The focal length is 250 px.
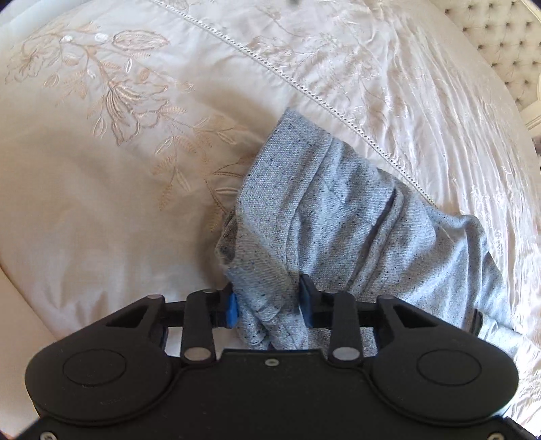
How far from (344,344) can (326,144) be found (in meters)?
0.153

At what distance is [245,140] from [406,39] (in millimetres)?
634

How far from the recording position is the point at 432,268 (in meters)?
0.185

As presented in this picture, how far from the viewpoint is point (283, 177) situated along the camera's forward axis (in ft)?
0.536

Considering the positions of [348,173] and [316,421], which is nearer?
[316,421]

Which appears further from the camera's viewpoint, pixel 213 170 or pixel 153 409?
pixel 213 170

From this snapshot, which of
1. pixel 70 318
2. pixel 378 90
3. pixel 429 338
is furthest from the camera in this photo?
pixel 378 90

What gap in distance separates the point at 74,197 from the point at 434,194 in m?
0.376

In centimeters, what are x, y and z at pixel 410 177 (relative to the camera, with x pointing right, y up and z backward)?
(16.2, 5.0, -26.4)

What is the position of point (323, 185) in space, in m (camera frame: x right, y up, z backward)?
(0.034, 0.024, -0.171)

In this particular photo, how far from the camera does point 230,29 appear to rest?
218 millimetres

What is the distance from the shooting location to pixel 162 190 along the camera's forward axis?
0.157 metres

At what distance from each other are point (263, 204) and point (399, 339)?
0.110m

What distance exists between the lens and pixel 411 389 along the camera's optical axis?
4.2cm

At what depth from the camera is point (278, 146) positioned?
17.0cm

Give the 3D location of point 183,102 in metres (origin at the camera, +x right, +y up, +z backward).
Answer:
(-0.073, 0.095, -0.178)

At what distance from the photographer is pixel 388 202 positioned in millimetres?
193

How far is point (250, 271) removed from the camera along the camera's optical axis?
0.436 ft

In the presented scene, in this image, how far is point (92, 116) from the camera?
14.3 centimetres

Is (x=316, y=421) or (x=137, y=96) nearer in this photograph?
(x=316, y=421)

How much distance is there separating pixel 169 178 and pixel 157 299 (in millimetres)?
98

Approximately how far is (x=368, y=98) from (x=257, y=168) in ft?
0.688

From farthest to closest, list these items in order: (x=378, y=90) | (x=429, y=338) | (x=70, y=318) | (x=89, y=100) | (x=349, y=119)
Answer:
(x=378, y=90), (x=349, y=119), (x=89, y=100), (x=70, y=318), (x=429, y=338)
